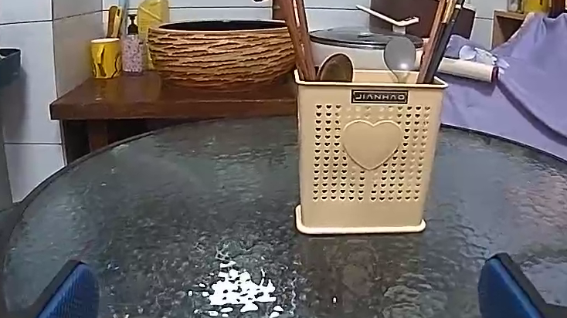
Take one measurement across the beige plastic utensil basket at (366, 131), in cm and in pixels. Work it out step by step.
Physical size ≈ 13.3 cm
Edges: (299, 152), (434, 152)
Apparent size = 434 - 299 = 135 px
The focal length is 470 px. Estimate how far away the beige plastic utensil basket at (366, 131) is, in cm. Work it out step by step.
Depth = focal length × physical size / apparent size = 470 × 13.3 / 135 = 46.3 cm
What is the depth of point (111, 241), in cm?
44.4
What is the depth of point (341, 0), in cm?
144.9
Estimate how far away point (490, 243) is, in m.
0.450
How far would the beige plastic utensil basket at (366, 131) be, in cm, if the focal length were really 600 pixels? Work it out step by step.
Depth = focal length × physical size / apparent size = 600 × 13.3 / 135 = 59.1 cm
